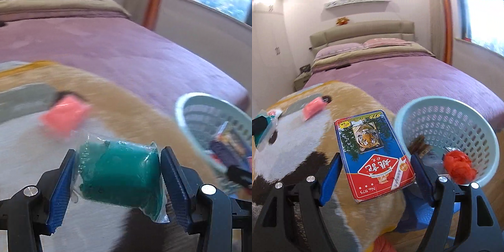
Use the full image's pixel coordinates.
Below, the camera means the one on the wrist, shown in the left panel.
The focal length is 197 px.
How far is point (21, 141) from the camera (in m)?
0.21
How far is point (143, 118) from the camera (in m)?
0.29
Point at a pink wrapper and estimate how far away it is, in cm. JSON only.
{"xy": [65, 116], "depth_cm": 23.3}
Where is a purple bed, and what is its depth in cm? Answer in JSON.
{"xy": [73, 43], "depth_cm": 100.7}
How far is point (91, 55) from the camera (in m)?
0.92
